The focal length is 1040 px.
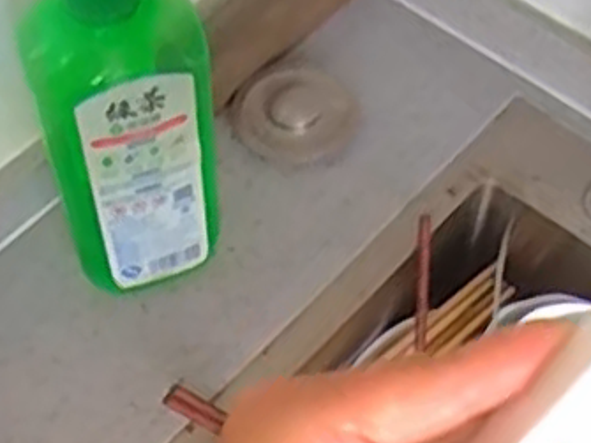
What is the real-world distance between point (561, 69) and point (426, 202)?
0.137m

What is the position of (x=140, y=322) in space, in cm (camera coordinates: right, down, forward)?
(-9.4, 6.1, 62.8)

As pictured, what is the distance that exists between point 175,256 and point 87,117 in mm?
150

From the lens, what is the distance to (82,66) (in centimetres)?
50.8

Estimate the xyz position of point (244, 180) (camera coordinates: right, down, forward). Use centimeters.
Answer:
(-3.4, -2.7, 69.1)

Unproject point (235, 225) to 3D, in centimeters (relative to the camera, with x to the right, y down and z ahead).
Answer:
(-3.9, 0.2, 67.3)

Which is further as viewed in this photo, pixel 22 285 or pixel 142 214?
pixel 22 285

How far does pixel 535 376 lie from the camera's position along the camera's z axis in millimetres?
260

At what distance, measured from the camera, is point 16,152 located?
24.75 inches

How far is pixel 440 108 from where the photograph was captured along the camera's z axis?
731 millimetres

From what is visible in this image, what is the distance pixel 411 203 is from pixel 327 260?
70 millimetres

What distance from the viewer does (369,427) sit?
0.832 feet

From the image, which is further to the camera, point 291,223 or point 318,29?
point 318,29

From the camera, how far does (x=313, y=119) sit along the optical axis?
2.323 ft

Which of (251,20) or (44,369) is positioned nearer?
(44,369)

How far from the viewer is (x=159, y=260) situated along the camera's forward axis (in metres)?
0.622

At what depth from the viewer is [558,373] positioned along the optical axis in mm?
254

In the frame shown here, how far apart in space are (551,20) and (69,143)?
353 millimetres

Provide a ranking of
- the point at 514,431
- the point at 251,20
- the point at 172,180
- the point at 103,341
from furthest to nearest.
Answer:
the point at 251,20 > the point at 103,341 > the point at 172,180 > the point at 514,431

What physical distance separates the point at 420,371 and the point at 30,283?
428mm

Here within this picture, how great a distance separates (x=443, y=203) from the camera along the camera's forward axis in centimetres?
69.4

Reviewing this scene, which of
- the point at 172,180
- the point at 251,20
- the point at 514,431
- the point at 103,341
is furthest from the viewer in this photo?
the point at 251,20

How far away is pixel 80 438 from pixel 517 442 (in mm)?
385
